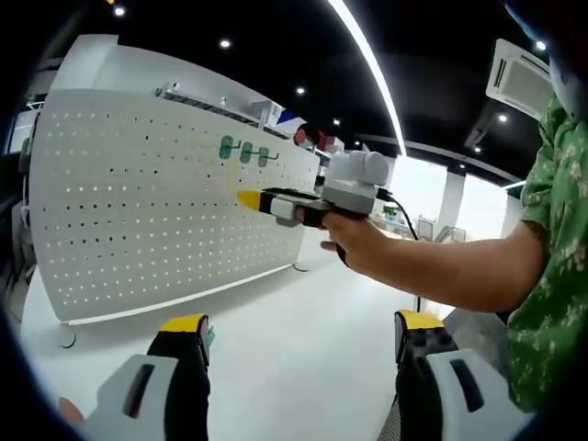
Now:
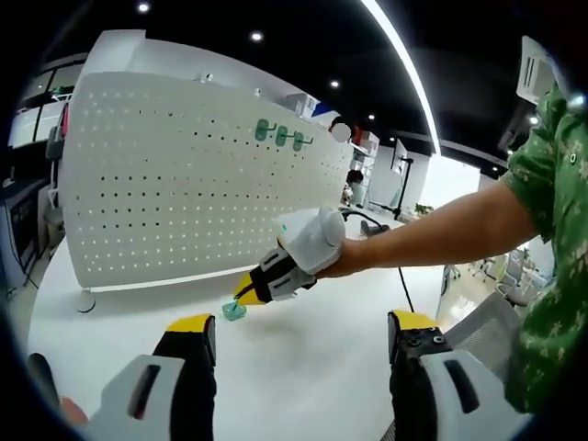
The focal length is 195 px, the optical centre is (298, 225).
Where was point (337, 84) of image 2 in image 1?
[303, 91]
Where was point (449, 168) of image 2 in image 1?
[415, 168]
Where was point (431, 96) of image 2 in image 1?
[397, 100]
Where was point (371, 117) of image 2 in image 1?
[336, 122]
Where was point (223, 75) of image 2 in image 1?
[190, 84]
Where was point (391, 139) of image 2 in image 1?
[356, 142]
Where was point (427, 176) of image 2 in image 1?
[393, 178]
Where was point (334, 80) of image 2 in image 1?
[300, 87]
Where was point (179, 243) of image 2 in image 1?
[150, 270]
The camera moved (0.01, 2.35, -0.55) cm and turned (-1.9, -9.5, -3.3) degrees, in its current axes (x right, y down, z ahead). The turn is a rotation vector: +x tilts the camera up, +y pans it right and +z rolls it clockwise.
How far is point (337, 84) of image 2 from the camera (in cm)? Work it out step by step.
Same point in image 1: (303, 91)
Lens distortion: too large to triangulate
Depth: about 298.3 cm
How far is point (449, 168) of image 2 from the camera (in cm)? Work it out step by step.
Same point in image 1: (415, 168)
Lens distortion: too large to triangulate
Depth: about 412.6 cm
